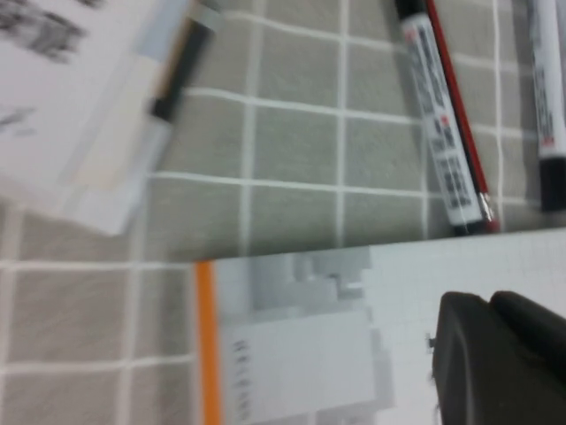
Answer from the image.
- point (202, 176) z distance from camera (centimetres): 24.4
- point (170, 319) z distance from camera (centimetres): 23.0
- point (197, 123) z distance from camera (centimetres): 24.6
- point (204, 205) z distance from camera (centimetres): 24.2
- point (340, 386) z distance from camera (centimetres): 23.2
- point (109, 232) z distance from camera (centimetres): 22.7
